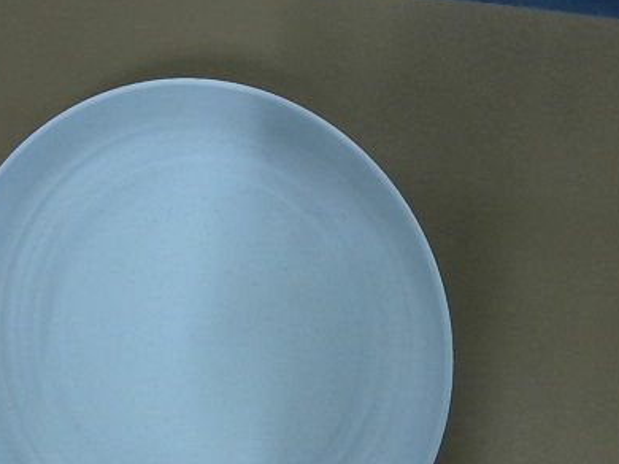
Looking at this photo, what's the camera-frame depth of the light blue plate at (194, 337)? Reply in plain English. From the lens, the light blue plate at (194, 337) is about 33.5 cm away.
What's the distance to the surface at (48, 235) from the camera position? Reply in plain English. The surface at (48, 235) lies at roughly 33.6 cm from the camera.
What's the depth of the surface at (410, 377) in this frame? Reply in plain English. Measured from the camera, the surface at (410, 377) is 30.7 cm away.
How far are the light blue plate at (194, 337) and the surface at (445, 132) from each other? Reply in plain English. The segment joining the light blue plate at (194, 337) and the surface at (445, 132) has a length of 14.4 cm.
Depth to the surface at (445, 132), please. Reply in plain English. In camera coordinates, the surface at (445, 132) has a depth of 31.6 cm.
